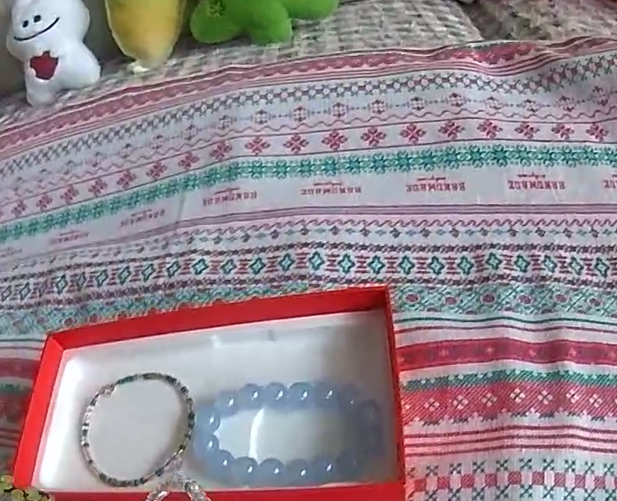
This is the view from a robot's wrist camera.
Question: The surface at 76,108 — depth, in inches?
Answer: Around 19.4 in.

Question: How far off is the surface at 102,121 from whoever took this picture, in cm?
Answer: Its depth is about 46.3 cm.

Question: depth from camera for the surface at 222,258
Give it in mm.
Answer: About 335 mm from the camera.

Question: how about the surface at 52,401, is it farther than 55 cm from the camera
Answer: No

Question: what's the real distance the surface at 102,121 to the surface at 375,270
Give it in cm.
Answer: About 30.1 cm apart.

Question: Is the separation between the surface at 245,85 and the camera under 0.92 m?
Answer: Yes

